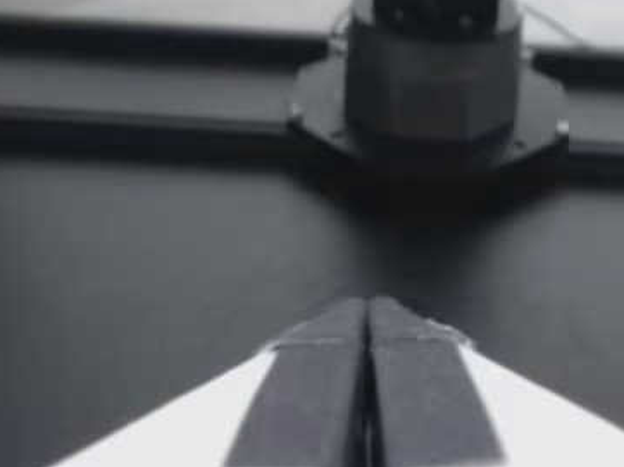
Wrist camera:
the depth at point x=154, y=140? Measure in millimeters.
approximately 800 millimeters
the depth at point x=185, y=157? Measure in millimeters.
approximately 785 millimeters
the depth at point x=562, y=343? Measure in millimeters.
approximately 601 millimeters
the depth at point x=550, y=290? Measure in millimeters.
approximately 645 millimeters
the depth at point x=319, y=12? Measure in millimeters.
approximately 1058 millimeters
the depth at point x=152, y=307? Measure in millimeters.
approximately 636 millimeters
